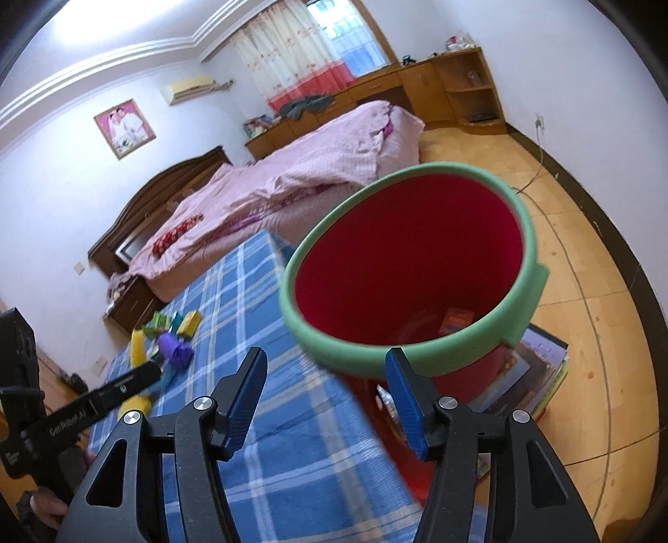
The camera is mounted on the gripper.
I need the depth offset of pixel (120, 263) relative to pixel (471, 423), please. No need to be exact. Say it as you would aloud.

One hundred sixty-four centimetres

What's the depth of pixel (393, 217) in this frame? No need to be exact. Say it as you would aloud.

Thirty-one centimetres

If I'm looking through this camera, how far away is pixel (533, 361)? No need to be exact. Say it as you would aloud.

Twenty-eight centimetres

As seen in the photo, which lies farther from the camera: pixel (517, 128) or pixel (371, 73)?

Pixel (371, 73)

